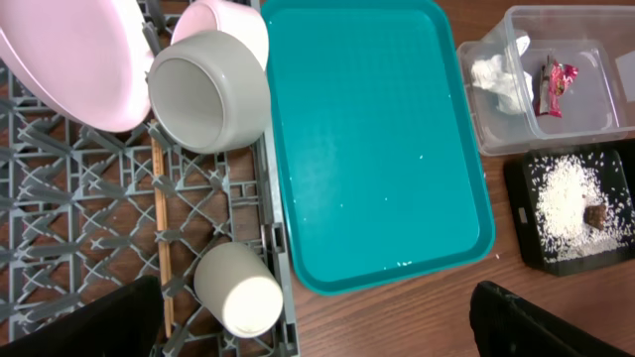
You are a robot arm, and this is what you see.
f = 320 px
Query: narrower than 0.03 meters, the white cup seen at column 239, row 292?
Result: no
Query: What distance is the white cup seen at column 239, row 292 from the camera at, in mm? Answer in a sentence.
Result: The depth of the white cup seen at column 239, row 292 is 280 millimeters.
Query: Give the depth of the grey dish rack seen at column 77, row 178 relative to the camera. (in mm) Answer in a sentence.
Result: In this image, the depth of the grey dish rack seen at column 77, row 178 is roughly 353 millimeters.
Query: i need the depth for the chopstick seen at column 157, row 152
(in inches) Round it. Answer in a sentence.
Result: The distance between the lens and the chopstick seen at column 157, row 152 is 14 inches.
